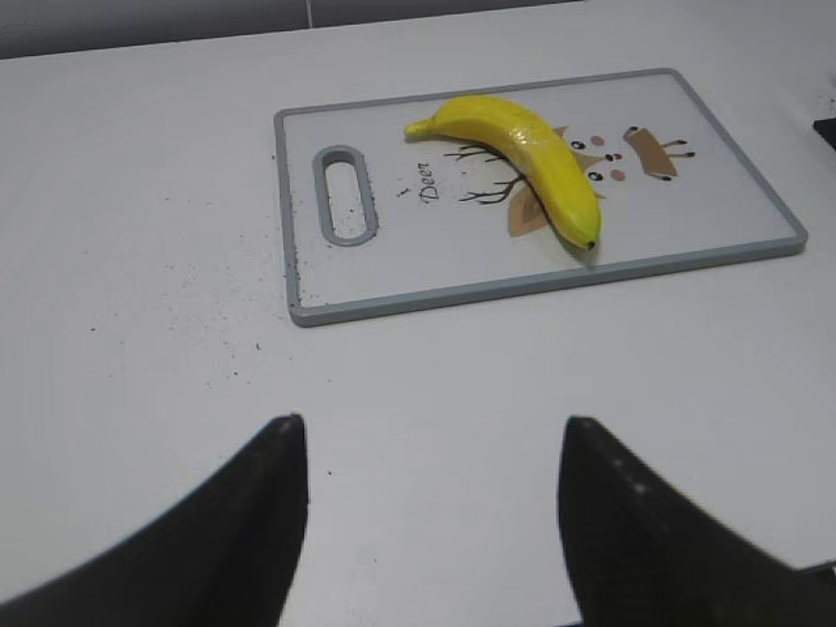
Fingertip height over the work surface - 218mm
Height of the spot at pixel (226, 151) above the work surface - 0mm
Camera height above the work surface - 332mm
